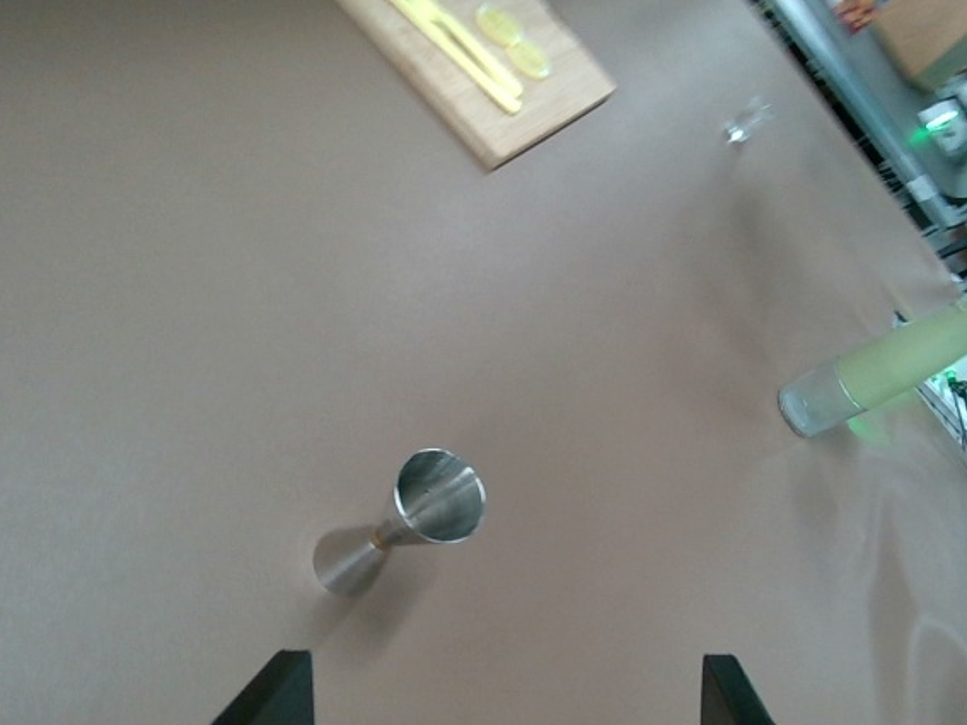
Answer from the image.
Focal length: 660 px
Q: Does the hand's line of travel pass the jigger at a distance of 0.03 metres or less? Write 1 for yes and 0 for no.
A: 0
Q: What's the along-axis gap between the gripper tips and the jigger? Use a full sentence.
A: Projected onto the approach axis, the distance from the fingertips to the jigger comes to 0.160 metres.
